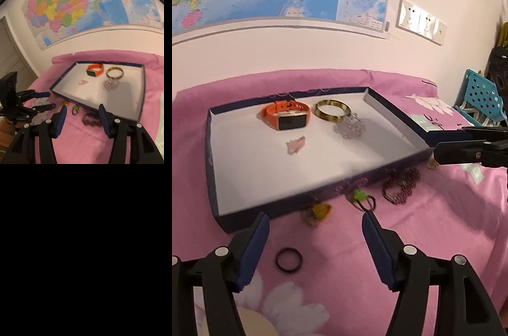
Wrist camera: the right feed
Based on this photo, what's the distance between the white floor @ x=242, y=184 and the orange watch @ x=287, y=116, in centimetres?
=> Around 11.1 centimetres.
I'd like the distance from the camera to the white floor @ x=242, y=184. [centimetres]
=> Around 17.1 centimetres.
Given the orange watch @ x=287, y=116 and pixel x=438, y=149, return the one farther from the camera.
=> The orange watch @ x=287, y=116.
Less than 10 centimetres from the camera: is that where pixel x=256, y=90 is? Yes or no?
=> No.
